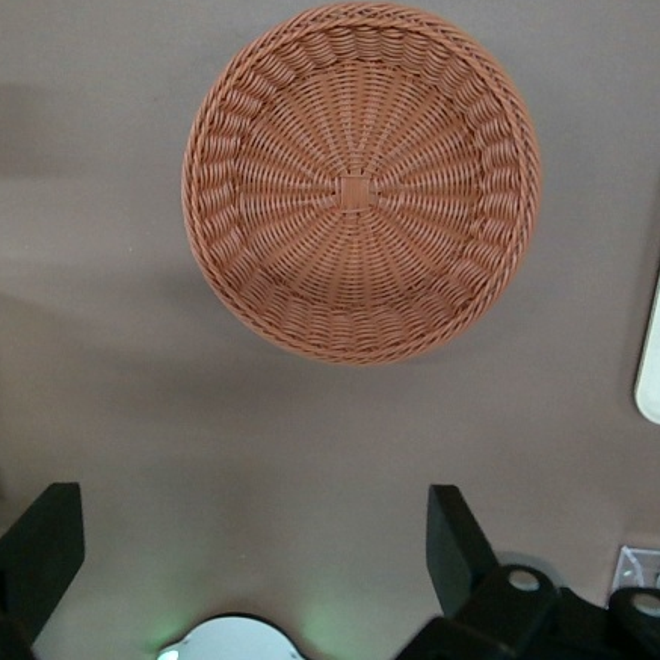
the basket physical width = 11.4 in
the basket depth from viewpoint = 20.4 in
